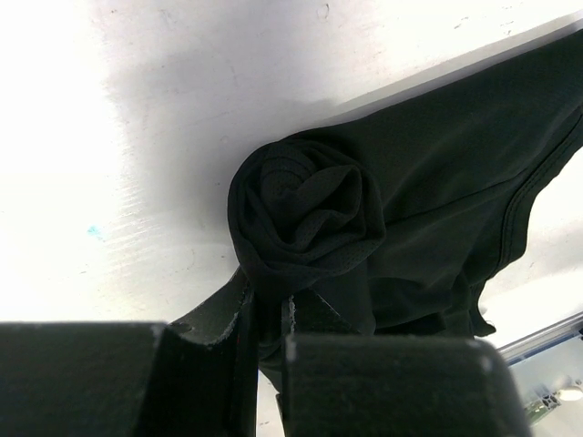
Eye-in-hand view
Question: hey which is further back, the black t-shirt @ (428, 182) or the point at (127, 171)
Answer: The black t-shirt @ (428, 182).

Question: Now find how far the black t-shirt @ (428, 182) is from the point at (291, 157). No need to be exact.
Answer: 7 centimetres.

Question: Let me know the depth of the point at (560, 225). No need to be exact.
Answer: 25 centimetres.

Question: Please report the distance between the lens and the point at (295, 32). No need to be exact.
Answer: 10 centimetres.

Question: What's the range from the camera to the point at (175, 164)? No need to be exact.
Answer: 12 centimetres.

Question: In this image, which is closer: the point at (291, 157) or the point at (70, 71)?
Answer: The point at (70, 71).

